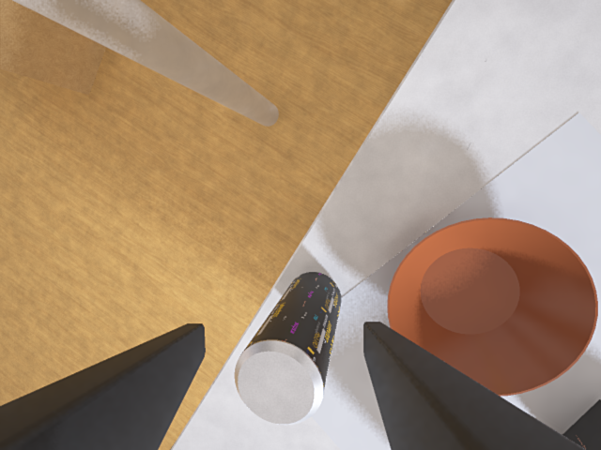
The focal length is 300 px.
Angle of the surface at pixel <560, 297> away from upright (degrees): 38°
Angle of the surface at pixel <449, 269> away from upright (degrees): 90°
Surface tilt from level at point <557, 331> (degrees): 52°
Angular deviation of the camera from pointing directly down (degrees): 15°
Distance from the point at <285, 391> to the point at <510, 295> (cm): 21.0 cm
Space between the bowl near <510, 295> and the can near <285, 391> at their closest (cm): 4.0 cm
